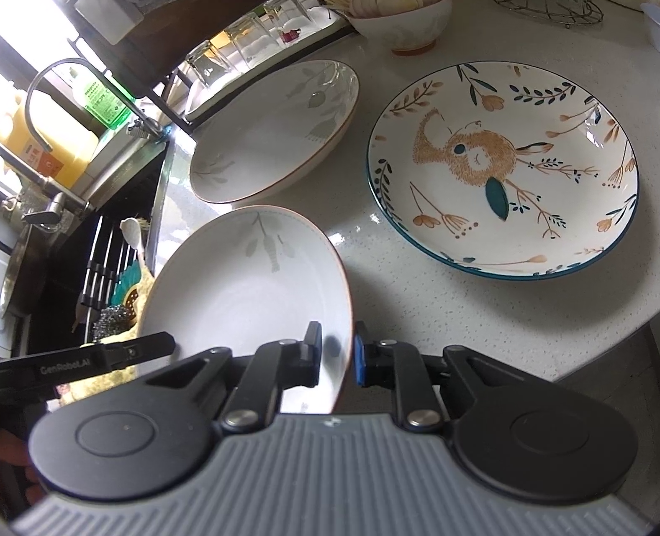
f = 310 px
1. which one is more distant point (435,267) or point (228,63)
Point (228,63).
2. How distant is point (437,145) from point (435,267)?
9.2 cm.
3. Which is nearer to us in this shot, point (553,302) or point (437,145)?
Point (553,302).
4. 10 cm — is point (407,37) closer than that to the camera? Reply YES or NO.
NO.
